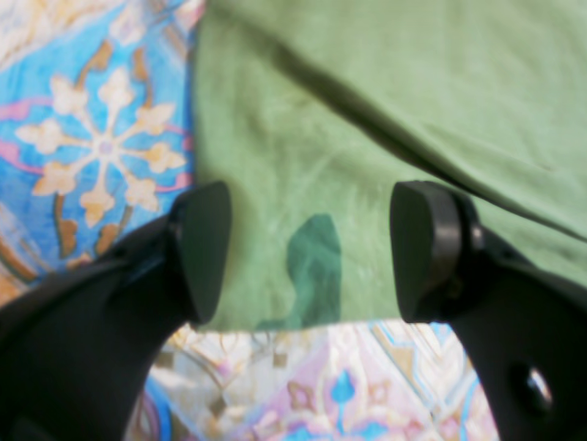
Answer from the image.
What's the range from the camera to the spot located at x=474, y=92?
20.0 centimetres.
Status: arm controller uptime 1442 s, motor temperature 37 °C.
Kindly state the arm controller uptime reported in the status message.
1442 s
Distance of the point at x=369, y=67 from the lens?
18.2 centimetres.
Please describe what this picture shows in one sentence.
Two dark gripper fingers are positioned above a piece of green fabric lying on a colourful surface with floral patterns.
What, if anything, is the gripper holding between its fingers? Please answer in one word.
Nothing
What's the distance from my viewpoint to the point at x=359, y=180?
17.9 centimetres.
